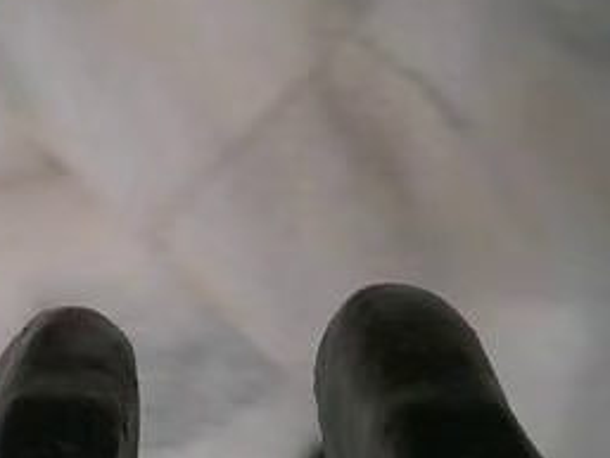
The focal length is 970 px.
Q: What's the z-distance of the floor near 229,77 from the camera, in inches?
A: Around 26.5 inches.
Q: Find the real distance, not the image one, between the spot at pixel 342,105 and the floor near 229,77. (in inches)
A: Around 3.2 inches.
Q: In this picture, how far from the camera is the spot at pixel 89,41, in inches?
A: Around 26.6 inches.
Q: Compare the depth of the spot at pixel 475,449 and the spot at pixel 167,214. Which is farther?
A: The spot at pixel 167,214.
